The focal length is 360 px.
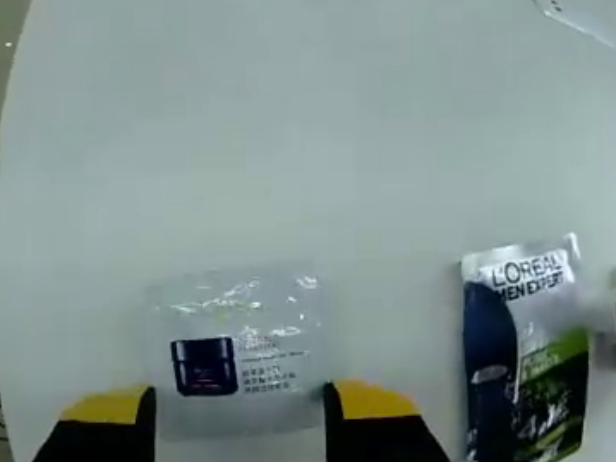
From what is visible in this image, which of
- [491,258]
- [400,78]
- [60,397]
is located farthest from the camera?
[400,78]

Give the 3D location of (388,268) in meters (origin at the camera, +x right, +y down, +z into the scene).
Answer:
(0.033, 0.015, 0.146)

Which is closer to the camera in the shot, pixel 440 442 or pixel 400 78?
pixel 440 442

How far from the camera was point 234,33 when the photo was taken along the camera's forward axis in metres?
0.168

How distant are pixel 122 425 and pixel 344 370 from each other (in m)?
0.082

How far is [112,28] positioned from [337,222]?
0.526 feet

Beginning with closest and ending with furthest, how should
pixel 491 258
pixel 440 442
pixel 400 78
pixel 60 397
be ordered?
pixel 60 397 < pixel 440 442 < pixel 491 258 < pixel 400 78

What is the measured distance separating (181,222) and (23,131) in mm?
98

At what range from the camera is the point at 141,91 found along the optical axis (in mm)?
148

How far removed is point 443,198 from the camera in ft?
0.529

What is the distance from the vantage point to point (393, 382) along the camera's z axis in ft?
0.436

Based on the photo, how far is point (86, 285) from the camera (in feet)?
0.392

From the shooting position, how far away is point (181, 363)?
0.109m

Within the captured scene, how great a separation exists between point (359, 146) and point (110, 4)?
169 millimetres

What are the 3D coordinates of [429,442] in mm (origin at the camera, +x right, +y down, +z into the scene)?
(32, 51, 75)

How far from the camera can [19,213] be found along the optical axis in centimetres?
12.0

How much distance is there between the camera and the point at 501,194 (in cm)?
17.0

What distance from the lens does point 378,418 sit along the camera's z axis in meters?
0.088

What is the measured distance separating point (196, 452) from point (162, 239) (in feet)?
0.271

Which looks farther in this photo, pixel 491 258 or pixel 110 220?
pixel 491 258

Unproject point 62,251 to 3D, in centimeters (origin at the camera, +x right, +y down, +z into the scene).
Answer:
(-9.7, 0.9, 12.1)

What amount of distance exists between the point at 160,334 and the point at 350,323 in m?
0.070

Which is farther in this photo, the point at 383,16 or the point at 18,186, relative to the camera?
the point at 383,16
